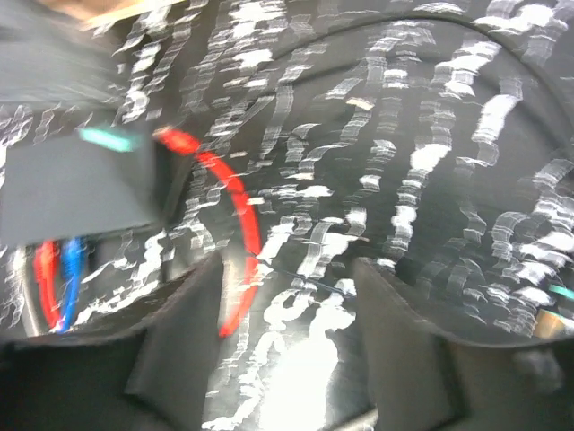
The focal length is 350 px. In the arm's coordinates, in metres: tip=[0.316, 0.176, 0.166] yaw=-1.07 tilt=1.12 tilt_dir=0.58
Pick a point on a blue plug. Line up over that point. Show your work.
Blue plug: pixel (73, 249)
Where the gripper would land: (318, 285)
Error right in the image ≈ -0.222 m
Error up in the image ≈ 0.035 m
Image right, in the arm's axes = (cos(yaw), sin(yaw)) = (cos(-1.07), sin(-1.07)) = (0.480, -0.877)
Image up, in the arm's axes = (-sin(yaw), cos(yaw)) = (0.877, 0.480)
Move = error right * image right + error up * image up = -0.222 * (0.480, -0.877) + 0.035 * (0.877, 0.480) = (-0.076, 0.211) m
New position = tip + move = (0.316, 0.176) + (-0.076, 0.211) = (0.240, 0.387) m
Length of the move = sqrt((-0.076)^2 + 0.211^2) = 0.224 m
Lined up before the move (within 0.02 m)? 0.224 >= 0.02, so no
